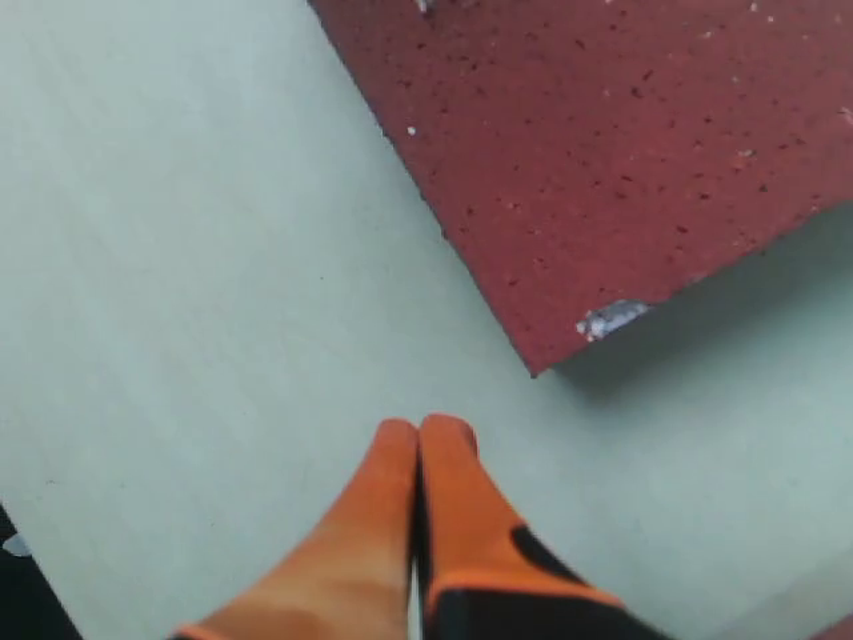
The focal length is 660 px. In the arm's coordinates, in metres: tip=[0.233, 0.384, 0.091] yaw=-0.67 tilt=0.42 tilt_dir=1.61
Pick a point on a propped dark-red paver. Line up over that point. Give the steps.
Propped dark-red paver: pixel (603, 150)
Spot straight below the gripper: (501, 377)
Gap right in the image ≈ 0.030 m
Gap up in the image ≈ 0.066 m
Image right, in the arm's axes = (cos(yaw), sin(yaw)) = (cos(-0.67), sin(-0.67)) = (0.784, -0.621)
Image up, in the arm's axes = (-sin(yaw), cos(yaw)) = (0.621, 0.784)
Move = gap right · image right + gap up · image up = 0.030 · (0.784, -0.621) + 0.066 · (0.621, 0.784) = (0.065, 0.033) m
Target = tip + move = (0.233, 0.384) + (0.065, 0.033) = (0.298, 0.417) m
Length of the move = √(0.065² + 0.033²) = 0.073 m
Lined up before the move (within 0.02 m)? 0.073 ≥ 0.02, so no
